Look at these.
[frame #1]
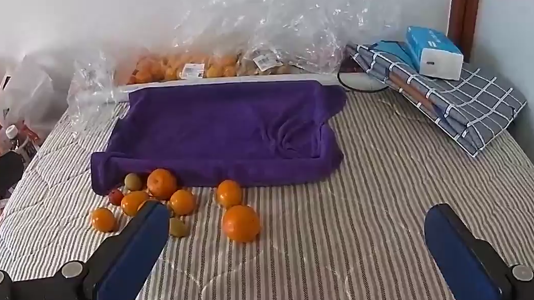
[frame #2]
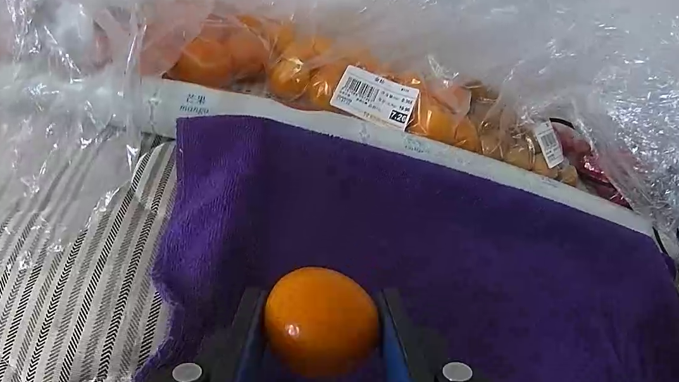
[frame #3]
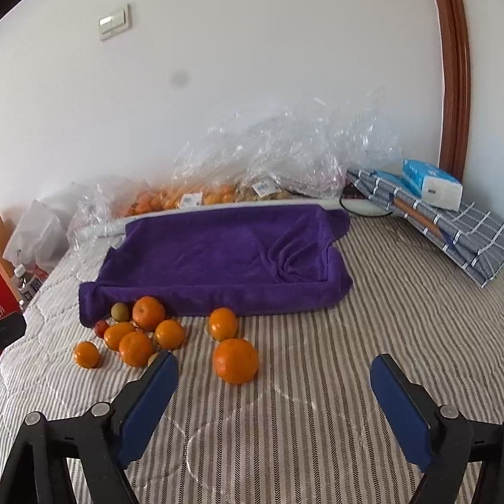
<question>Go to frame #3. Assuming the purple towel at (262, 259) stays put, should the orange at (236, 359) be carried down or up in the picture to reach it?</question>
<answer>up</answer>
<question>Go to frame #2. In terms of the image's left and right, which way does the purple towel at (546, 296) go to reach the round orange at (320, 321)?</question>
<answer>left</answer>
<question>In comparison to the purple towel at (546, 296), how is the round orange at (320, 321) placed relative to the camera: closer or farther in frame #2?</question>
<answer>closer</answer>
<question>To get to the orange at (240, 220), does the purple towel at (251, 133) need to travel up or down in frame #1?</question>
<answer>down</answer>
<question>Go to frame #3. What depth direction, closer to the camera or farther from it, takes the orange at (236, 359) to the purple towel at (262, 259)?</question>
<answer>farther</answer>
